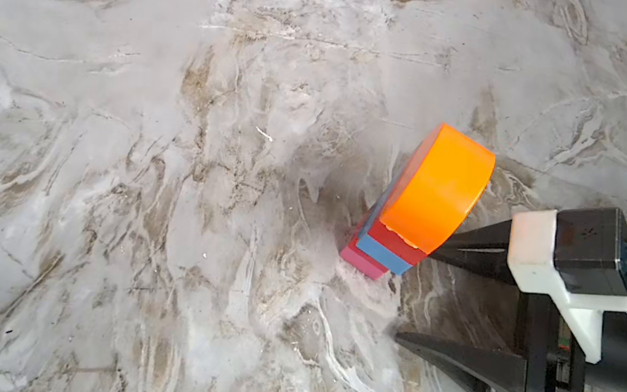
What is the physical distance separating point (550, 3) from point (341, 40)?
0.244 metres

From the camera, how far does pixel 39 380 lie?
0.902ft

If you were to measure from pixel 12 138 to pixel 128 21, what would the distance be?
0.142 m

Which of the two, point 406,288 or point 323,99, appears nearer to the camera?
point 406,288

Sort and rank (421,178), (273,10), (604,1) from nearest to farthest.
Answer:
(421,178) < (273,10) < (604,1)

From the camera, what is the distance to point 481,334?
1.216 feet

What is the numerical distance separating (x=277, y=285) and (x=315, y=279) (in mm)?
29

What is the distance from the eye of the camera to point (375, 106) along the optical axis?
431 mm

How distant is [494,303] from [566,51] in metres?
0.276

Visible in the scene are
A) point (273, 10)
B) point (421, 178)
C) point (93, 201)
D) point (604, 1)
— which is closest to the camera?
point (421, 178)

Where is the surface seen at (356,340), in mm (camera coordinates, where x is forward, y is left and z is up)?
(343, -27, -94)

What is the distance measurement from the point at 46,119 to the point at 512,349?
0.379 m

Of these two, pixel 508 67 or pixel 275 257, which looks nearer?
pixel 275 257

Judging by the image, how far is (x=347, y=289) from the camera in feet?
1.167

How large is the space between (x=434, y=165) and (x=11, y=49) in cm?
34.4

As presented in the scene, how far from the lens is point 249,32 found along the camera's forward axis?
0.429 metres

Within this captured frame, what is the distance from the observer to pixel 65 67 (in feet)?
1.199

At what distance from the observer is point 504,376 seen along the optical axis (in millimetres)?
301

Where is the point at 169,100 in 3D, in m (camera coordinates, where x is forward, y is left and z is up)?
(0.378, 0.122, 0.073)

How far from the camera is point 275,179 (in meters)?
0.376

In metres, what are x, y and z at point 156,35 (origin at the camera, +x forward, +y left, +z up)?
(0.402, 0.142, 0.133)

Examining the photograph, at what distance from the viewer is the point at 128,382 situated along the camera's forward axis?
29.0 centimetres

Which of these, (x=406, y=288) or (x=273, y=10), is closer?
(x=406, y=288)
